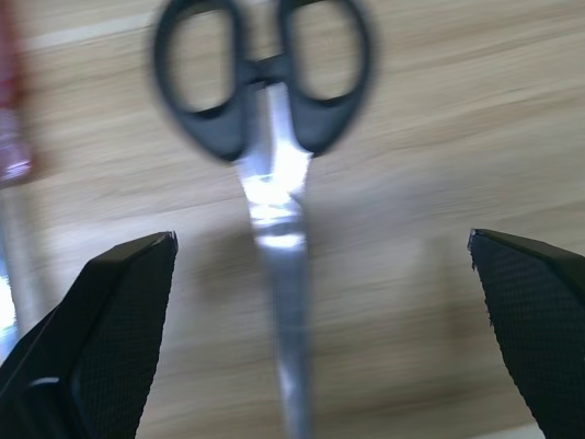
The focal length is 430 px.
What's the depth of point (230, 183) in this frame?
Options: 22.6 in | 5.1 in | 10.7 in | 47.4 in
5.1 in
Is distance camera to point (73, 326) smaller than 3 in?
Options: No | Yes
Yes
How far off is point (563, 124) from whoever took this picture?
Options: 5.2 in | 7.3 in
5.2 in
distance from camera to point (365, 345)?
Options: 4.9 in | 2.7 in | 16.9 in | 9.1 in
4.9 in
Tell me how far into the scene point (336, 156) sits, measured from the camera.
Options: 5.1 in | 2.7 in | 9.9 in
5.1 in
What's the distance to point (20, 234) from the camera position?
Options: 2.3 in | 1.0 in | 5.0 in | 10.9 in
5.0 in
